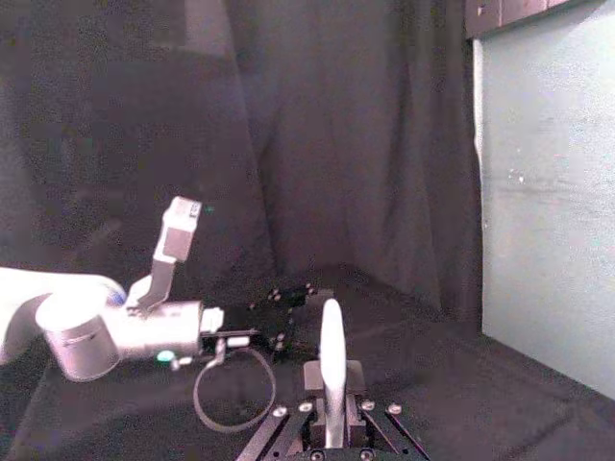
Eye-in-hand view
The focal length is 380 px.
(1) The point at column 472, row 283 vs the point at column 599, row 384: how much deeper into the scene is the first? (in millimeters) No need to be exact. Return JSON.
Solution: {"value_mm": 184}
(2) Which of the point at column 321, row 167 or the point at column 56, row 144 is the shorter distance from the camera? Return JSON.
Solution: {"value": "point at column 56, row 144"}
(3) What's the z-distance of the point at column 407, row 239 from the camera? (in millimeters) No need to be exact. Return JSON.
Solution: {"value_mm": 920}
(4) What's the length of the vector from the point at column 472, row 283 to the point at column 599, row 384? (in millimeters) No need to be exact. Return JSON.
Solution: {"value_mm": 297}
